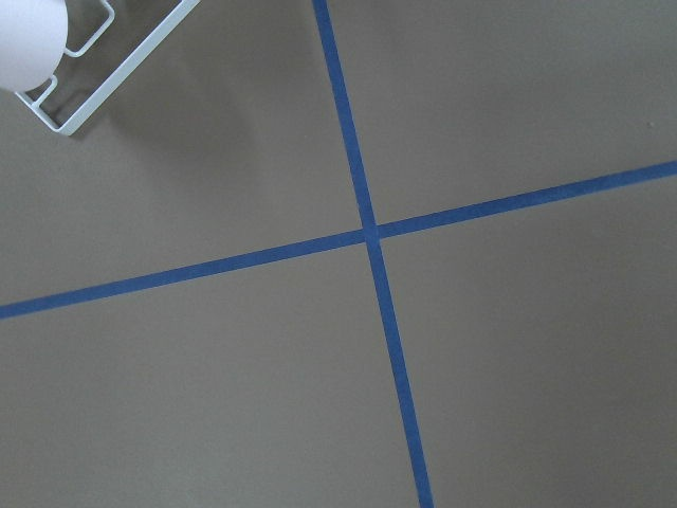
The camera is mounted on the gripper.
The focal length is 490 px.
Based on this photo, what's the distance between the surface at x=126, y=17 and the surface at x=79, y=359? No need to be exact. Answer: ~26 centimetres
Based on this photo, what's the distance between the surface at x=84, y=316 and the surface at x=190, y=309? No need to be exact. Answer: ~8 centimetres
Based on this photo, what's the distance between the surface at x=390, y=184 and the surface at x=608, y=54? No need to be exact. Answer: ~18 centimetres
Depth estimate for the surface at x=84, y=316, please. No need to be exact. Answer: ~37 centimetres
What's the range from the camera to the surface at x=104, y=291? No need to be exact. Answer: ~37 centimetres
Depth estimate for the surface at x=390, y=184, please. No need to be exact. Answer: ~36 centimetres
depth from camera for the surface at x=190, y=309
No need to be exact. Answer: ~37 centimetres
